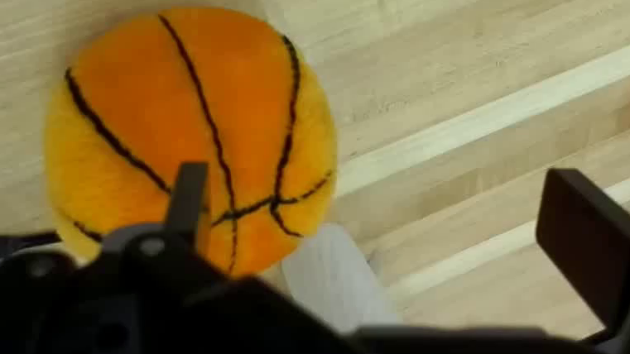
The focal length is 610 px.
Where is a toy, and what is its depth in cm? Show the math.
Location: (192, 87)
Edges: (47, 119), (335, 156)
Size in the image = sqrt((335 - 47)**2 + (156 - 119)**2) = 290 px
True size ~ 12.5 cm
Depth = focal length * true size / size in the image = 610 * 12.5 / 290 = 26.3 cm
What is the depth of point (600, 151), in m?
0.464
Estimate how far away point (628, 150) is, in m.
0.474
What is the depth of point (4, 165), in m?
0.324
